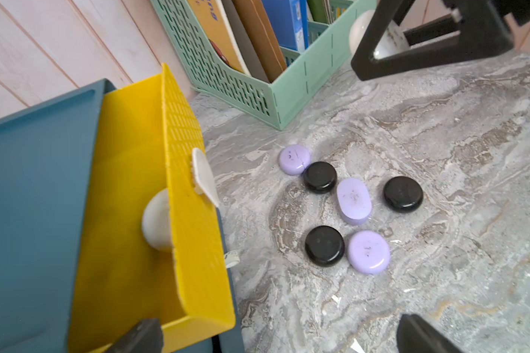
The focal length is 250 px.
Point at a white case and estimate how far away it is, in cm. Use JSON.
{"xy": [155, 220], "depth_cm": 17.5}
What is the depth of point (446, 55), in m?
0.126
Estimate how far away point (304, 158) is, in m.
0.377
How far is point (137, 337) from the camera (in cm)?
7.8
